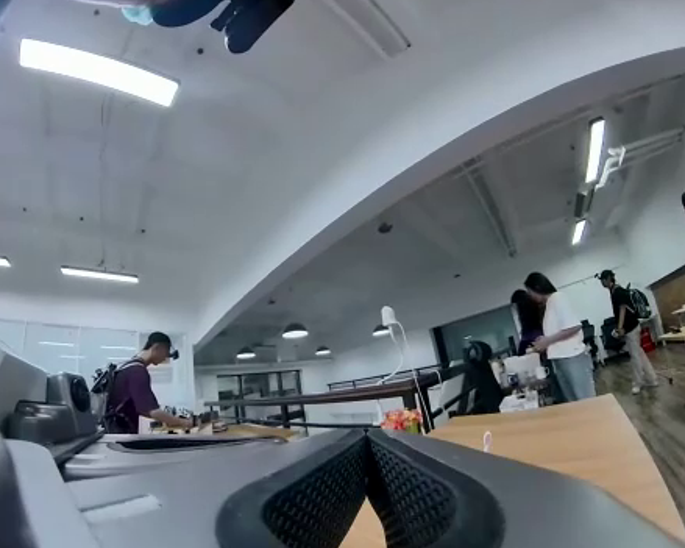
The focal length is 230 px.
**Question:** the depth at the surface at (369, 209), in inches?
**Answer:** 63.9

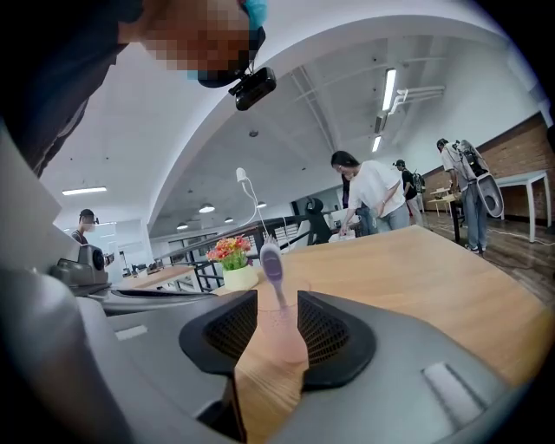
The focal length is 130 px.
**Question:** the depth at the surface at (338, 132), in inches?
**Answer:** 136.6

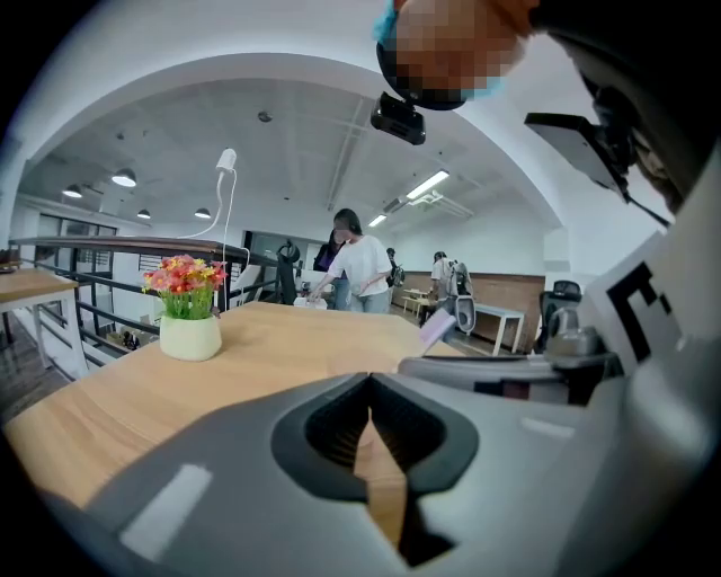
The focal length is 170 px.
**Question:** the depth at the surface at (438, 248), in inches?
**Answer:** 171.7

